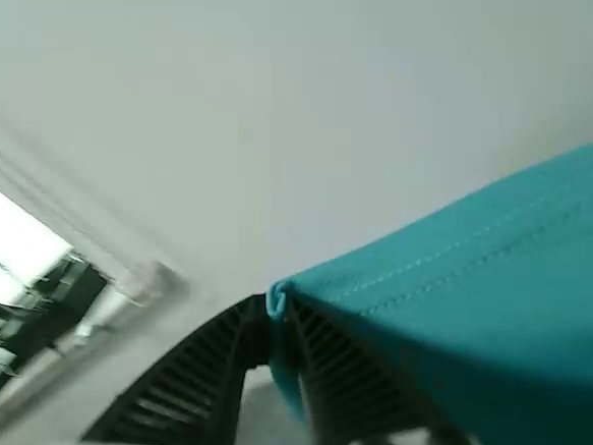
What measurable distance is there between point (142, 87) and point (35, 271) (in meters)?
0.395

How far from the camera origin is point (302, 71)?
17.26 inches

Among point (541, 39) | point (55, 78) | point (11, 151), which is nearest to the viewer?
point (541, 39)

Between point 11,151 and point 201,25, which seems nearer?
point 201,25

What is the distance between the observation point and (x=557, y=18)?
39.5cm

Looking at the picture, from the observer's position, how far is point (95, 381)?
2.213ft

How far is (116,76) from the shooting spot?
0.452 metres

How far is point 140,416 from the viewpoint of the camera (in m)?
0.085

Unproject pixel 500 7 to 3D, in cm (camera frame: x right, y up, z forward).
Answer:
(17.5, 18.4, 39.5)

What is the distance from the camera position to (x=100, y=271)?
583mm

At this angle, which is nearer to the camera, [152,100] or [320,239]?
[152,100]

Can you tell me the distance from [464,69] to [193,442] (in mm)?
424

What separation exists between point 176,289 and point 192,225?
100mm

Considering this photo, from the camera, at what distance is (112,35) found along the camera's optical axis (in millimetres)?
428

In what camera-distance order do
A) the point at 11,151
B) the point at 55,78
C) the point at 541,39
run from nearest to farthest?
the point at 541,39, the point at 55,78, the point at 11,151

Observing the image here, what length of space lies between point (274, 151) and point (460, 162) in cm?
19.2

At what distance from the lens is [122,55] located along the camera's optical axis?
0.438 m

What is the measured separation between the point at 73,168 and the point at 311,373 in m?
0.488

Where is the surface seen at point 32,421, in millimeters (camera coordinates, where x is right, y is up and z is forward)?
(-398, -299, 692)

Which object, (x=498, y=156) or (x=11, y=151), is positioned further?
(x=11, y=151)

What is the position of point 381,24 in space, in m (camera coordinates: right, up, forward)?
(0.076, 0.174, 0.409)

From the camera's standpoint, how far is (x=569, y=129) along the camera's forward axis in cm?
44.2

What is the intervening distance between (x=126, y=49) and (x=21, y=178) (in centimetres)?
20.7
